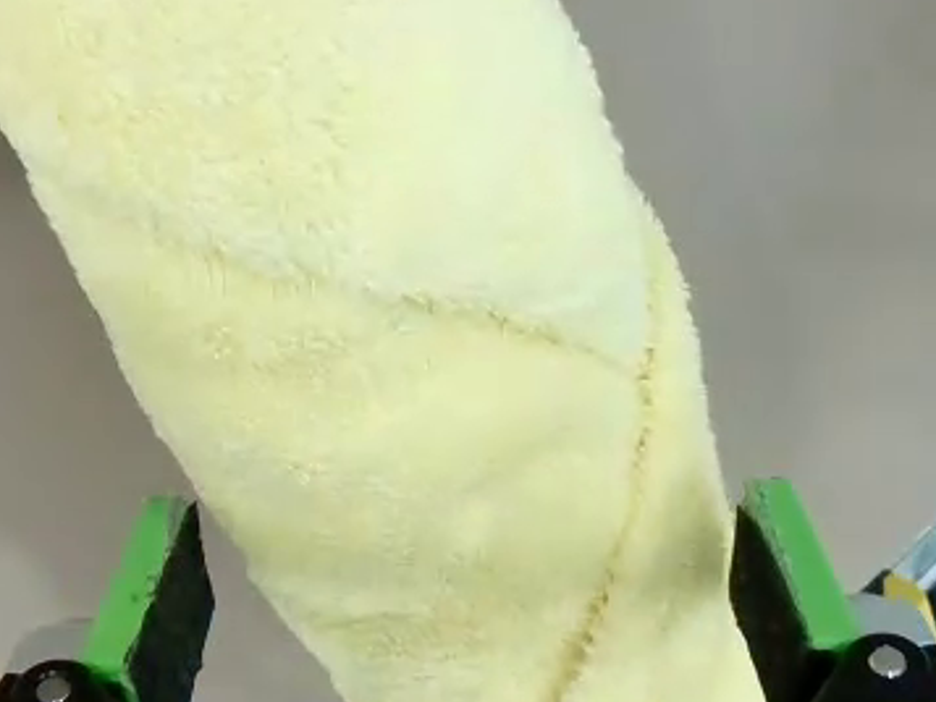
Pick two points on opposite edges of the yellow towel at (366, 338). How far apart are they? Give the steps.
Real span ~ 7.7 cm
Edges: (154, 428), (654, 218)
Apparent span = sqrt((654 - 154)**2 + (428 - 218)**2) = 542 px
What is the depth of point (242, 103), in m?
0.11
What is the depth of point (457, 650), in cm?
13.4
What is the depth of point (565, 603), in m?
0.14
